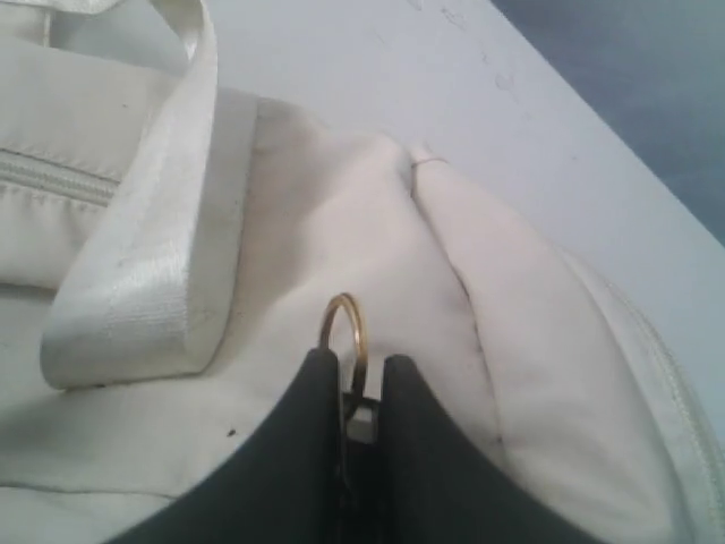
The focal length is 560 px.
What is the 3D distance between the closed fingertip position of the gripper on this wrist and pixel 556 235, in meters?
0.247

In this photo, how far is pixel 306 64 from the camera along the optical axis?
0.974ft

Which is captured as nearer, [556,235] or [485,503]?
[485,503]

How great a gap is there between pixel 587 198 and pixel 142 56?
263 millimetres

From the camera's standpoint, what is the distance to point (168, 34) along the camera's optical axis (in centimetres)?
27.4

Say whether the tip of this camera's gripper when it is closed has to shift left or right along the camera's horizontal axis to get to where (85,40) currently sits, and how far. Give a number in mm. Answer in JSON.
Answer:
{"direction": "left", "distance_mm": 127}

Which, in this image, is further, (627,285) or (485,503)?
(627,285)

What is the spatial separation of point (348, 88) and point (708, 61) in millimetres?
286

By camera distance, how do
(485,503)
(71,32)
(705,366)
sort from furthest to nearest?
(705,366) → (71,32) → (485,503)

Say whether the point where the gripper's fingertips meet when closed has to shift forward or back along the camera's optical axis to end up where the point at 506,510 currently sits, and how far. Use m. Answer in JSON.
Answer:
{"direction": "back", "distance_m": 0.054}

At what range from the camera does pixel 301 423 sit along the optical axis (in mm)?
86

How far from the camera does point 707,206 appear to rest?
422mm

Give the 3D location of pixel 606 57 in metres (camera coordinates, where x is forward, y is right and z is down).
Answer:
(0.425, 0.185, -0.147)

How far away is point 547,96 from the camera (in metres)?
0.352

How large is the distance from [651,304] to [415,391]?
0.304 meters

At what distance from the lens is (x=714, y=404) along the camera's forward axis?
0.357 metres

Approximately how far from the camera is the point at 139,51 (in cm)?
26.9

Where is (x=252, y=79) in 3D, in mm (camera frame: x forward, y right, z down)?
(286, -56, -88)

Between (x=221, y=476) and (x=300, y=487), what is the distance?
11mm

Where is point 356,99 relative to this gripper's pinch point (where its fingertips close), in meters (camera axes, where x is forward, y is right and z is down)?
(0.183, -0.002, -0.115)

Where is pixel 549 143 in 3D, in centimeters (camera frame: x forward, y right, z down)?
(34.3, 11.6, -6.6)

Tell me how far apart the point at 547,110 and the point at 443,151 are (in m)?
0.082

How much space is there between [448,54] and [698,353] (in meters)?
0.245

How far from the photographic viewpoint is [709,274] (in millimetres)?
370

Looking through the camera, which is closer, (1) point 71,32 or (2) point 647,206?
(1) point 71,32

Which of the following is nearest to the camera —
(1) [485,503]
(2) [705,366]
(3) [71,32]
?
(1) [485,503]

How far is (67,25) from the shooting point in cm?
25.9
